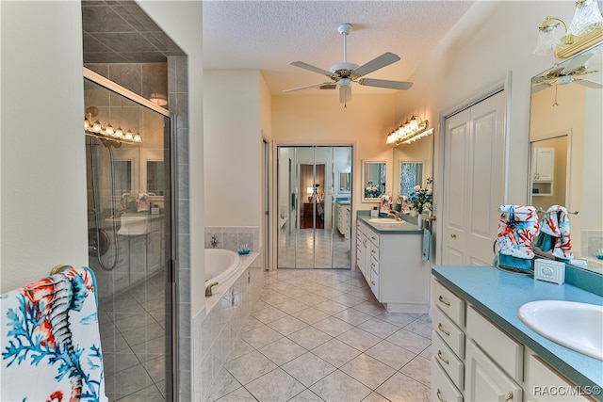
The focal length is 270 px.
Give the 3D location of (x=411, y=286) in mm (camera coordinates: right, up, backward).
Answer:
(1194, -933, -2924)

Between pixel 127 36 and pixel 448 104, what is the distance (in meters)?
2.56

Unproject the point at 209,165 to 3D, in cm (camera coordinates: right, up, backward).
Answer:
(-119, 46, -347)

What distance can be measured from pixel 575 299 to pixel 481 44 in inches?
73.2

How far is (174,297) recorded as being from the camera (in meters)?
1.55

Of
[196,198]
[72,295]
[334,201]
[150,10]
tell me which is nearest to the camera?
[72,295]

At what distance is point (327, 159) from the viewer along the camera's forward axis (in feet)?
14.5

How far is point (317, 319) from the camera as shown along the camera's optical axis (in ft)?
9.03

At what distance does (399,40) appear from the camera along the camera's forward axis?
2719 mm

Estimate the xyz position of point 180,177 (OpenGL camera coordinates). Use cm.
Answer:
(-69, 13, -154)

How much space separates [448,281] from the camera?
1358mm

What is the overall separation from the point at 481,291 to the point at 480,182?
121 centimetres

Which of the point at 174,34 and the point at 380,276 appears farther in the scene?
the point at 380,276

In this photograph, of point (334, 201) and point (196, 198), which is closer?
point (196, 198)

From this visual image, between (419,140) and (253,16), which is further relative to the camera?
(419,140)

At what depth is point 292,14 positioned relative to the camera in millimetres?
2281

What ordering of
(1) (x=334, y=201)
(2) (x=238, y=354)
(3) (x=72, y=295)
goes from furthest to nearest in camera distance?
(1) (x=334, y=201) > (2) (x=238, y=354) > (3) (x=72, y=295)

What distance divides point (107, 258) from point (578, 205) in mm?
2280

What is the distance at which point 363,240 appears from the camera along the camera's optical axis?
380 cm

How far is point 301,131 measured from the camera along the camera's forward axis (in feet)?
14.4

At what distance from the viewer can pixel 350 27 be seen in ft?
7.99

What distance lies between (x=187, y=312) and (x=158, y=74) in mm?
1401

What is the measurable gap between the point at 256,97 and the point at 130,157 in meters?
2.35
